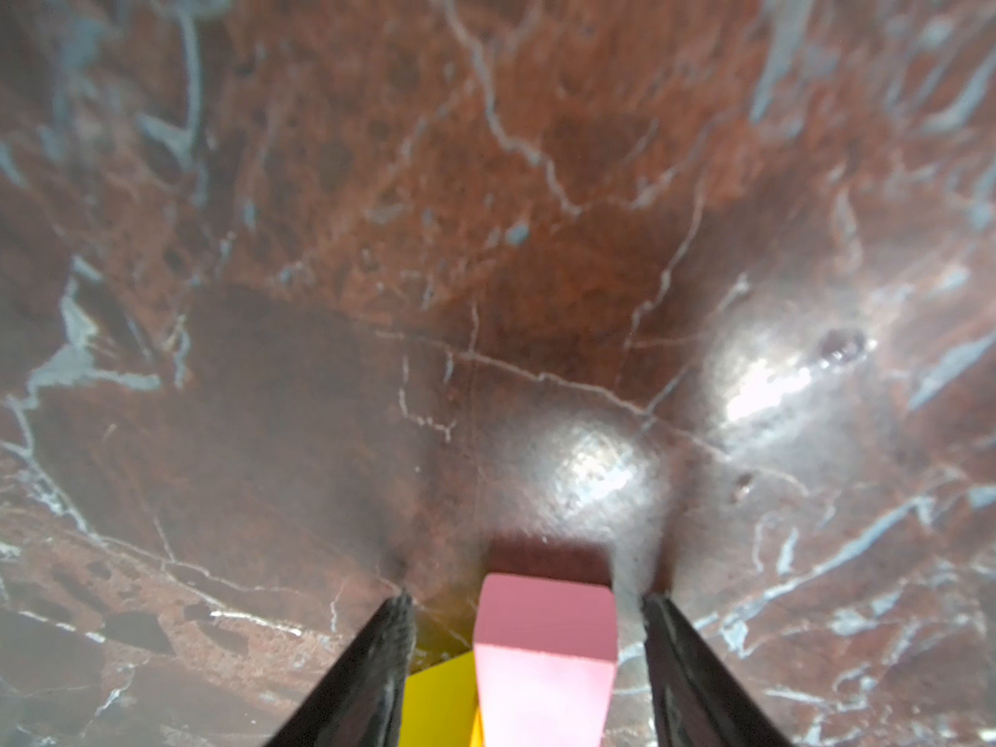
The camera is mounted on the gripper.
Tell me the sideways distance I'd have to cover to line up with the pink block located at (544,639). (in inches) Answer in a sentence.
The side-to-side move that centers the gripper on the pink block located at (544,639) is 0.1 inches right.

